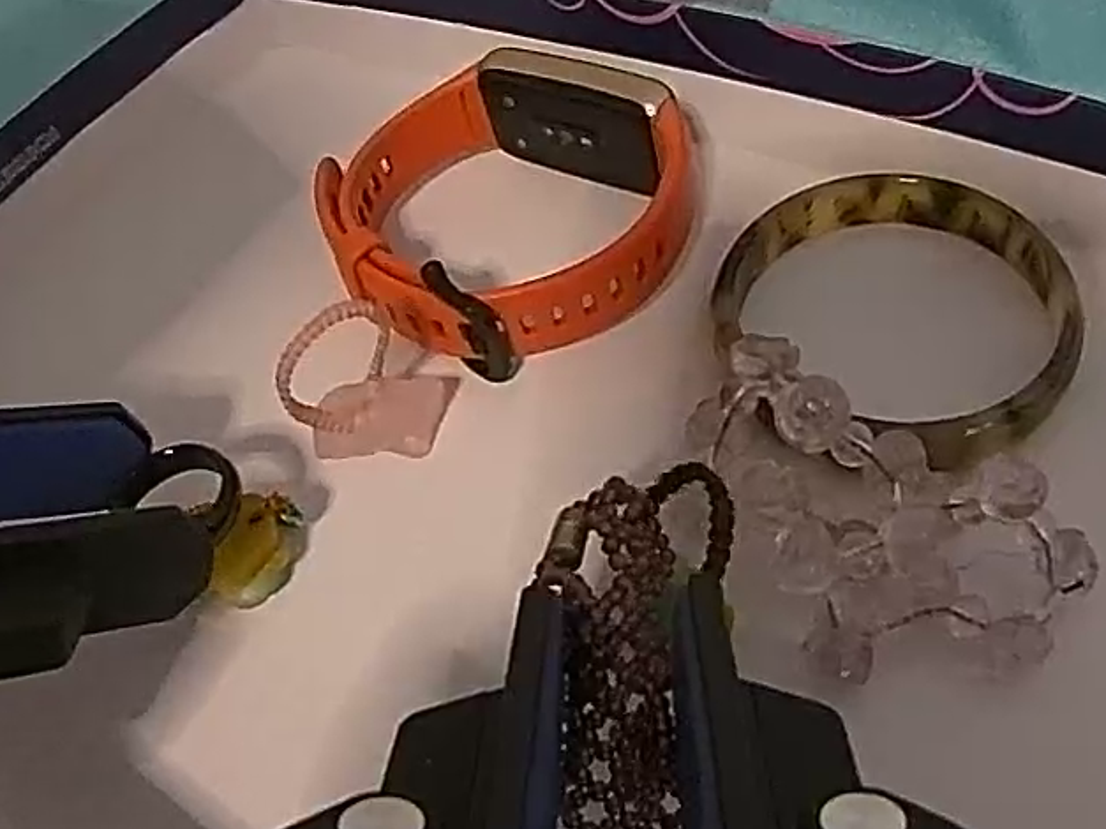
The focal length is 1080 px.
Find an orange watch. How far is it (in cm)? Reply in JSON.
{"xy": [598, 122], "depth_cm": 19.9}
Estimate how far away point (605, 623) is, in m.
0.129
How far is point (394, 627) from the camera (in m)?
0.154
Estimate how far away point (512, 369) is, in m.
0.179
